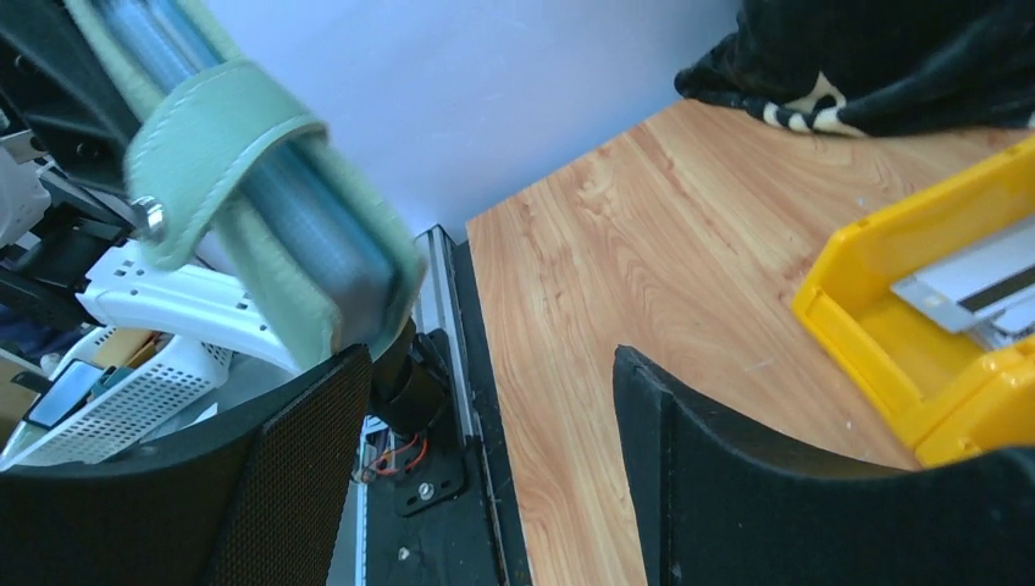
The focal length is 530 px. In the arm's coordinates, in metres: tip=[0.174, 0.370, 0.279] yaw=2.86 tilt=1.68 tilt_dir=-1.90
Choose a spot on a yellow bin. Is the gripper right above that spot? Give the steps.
Yellow bin: pixel (950, 391)
Going straight down, the gripper lands at: (491, 358)
Error right in the image ≈ 0.161 m
Error up in the image ≈ 0.064 m (as if seen from straight overhead; perspective puts the point's pixel below the landing spot)
Image right, in the arm's axes = (cos(yaw), sin(yaw)) = (cos(2.86), sin(2.86)) = (-0.961, 0.278)
Image up, in the arm's axes = (-sin(yaw), cos(yaw)) = (-0.278, -0.961)
Move = error right * image right + error up * image up = 0.161 * (-0.961, 0.278) + 0.064 * (-0.278, -0.961) = (-0.173, -0.017) m
Target = tip + move = (0.174, 0.370) + (-0.173, -0.017) = (0.001, 0.353) m
Distance to move = sqrt((-0.173)^2 + (-0.017)^2) = 0.174 m
Lined up (within 0.02 m)? 0.174 >= 0.02, so no
